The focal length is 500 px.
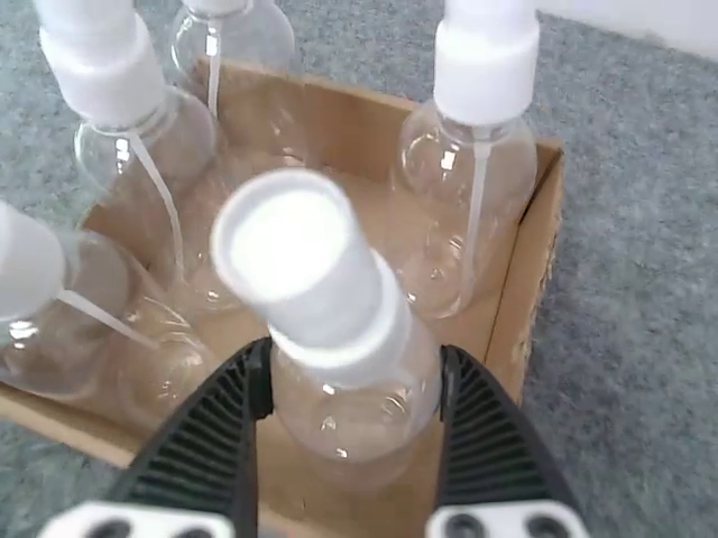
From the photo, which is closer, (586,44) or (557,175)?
(557,175)

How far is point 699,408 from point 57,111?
390 millimetres

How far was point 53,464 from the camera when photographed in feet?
0.709

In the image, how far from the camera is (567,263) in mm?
255

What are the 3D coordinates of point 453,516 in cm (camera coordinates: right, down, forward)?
(1.3, 3.7, 7.5)

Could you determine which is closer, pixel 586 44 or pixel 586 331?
pixel 586 331

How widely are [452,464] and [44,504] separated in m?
0.201

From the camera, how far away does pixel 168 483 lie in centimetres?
8.4

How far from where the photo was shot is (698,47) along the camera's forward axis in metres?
0.338

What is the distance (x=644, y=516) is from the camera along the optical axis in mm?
205

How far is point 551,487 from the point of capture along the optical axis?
0.084 metres

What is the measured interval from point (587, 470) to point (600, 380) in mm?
40

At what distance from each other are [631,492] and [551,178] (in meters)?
0.140

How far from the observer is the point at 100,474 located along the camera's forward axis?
214 mm

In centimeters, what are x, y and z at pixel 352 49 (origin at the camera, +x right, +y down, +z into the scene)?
(-1.1, -15.1, 34.7)

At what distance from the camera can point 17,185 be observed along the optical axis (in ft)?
0.963

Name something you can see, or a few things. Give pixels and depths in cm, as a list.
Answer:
- box floor [370,214]: 28.4 cm
